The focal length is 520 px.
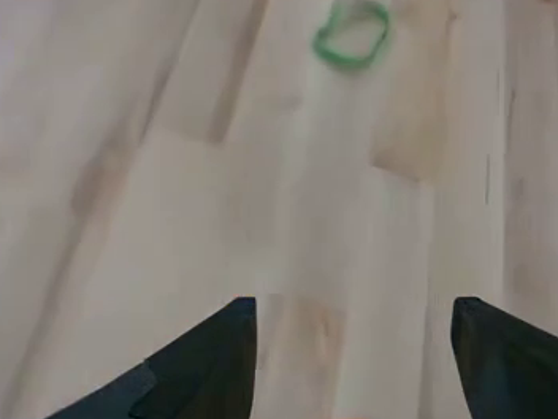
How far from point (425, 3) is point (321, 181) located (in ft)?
0.604

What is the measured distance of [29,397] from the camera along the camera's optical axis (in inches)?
9.04

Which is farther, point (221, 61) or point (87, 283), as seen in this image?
point (221, 61)

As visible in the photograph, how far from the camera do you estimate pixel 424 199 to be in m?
0.307

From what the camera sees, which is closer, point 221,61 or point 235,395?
point 235,395

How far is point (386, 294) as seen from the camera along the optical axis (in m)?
0.276

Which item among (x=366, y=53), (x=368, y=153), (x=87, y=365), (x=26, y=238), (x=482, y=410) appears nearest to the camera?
(x=482, y=410)

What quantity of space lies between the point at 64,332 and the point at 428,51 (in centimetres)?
29.4

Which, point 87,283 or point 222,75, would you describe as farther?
point 222,75

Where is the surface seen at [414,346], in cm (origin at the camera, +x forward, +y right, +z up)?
(26.5, 7.2, -7.2)

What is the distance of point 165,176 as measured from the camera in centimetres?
28.8

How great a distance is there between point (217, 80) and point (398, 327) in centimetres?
18.4

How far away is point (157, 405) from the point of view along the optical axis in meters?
0.062

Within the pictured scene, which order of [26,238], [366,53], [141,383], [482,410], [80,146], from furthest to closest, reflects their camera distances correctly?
[366,53]
[80,146]
[26,238]
[482,410]
[141,383]

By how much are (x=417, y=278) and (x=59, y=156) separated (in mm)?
207

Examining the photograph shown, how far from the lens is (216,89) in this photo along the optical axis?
321mm

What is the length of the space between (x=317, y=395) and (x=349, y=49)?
0.748ft

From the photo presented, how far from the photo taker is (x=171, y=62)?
325 mm

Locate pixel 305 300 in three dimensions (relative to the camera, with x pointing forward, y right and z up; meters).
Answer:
(0.268, 0.014, -0.048)

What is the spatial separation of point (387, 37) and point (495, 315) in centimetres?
30.8

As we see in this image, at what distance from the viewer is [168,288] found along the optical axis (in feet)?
0.856

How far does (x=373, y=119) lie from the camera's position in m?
0.329

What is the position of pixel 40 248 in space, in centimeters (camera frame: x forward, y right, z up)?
(26.1, -11.8, -1.9)
